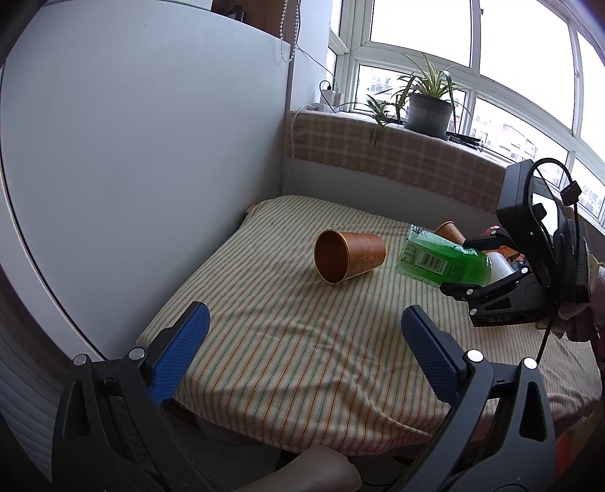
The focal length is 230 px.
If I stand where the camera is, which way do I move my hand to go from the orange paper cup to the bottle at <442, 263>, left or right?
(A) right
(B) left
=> (A) right
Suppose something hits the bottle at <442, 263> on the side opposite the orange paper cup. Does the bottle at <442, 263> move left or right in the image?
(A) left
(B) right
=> (A) left
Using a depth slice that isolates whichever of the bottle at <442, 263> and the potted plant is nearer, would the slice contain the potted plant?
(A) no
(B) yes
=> (A) no
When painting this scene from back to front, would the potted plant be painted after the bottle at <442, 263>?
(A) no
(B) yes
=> (A) no
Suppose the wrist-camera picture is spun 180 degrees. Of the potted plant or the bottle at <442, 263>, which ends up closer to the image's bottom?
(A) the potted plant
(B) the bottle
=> (A) the potted plant
